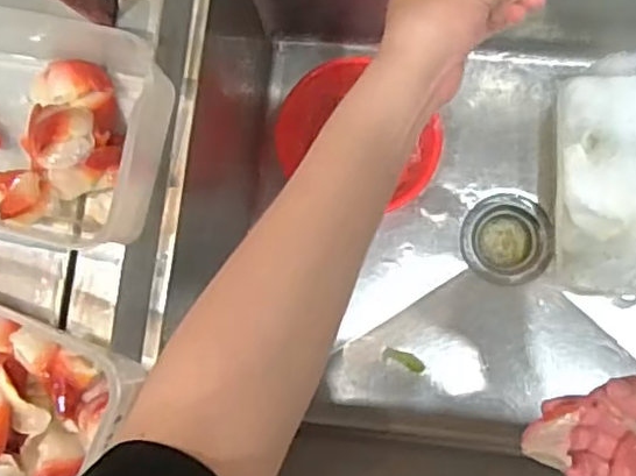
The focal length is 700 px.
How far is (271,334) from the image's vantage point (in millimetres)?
341

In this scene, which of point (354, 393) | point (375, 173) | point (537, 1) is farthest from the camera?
point (354, 393)

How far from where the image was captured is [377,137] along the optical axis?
38.0cm

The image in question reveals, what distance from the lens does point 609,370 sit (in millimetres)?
840

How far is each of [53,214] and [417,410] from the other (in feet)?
1.611

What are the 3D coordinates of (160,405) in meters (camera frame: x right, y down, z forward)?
(-0.070, 0.075, 0.322)

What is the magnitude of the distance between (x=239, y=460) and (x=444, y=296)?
1.882 ft

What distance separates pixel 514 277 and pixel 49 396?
22.33 inches

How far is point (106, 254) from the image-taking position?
57.4cm

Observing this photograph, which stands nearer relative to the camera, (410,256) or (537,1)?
(537,1)

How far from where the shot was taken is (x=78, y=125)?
21.89 inches

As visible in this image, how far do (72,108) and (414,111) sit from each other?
1.006 feet

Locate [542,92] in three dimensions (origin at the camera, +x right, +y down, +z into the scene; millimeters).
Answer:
(287, -187, 873)

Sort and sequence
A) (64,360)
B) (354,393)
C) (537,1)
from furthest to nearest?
(354,393) > (64,360) > (537,1)

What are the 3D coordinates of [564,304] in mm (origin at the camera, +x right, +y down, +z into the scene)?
(303, 80, 850)

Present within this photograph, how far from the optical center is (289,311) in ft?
1.137

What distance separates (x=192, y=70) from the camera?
611mm

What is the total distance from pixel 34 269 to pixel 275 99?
418 mm

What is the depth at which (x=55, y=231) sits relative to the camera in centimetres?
58.5

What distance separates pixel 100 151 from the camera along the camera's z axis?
566mm

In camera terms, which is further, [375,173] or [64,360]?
[64,360]
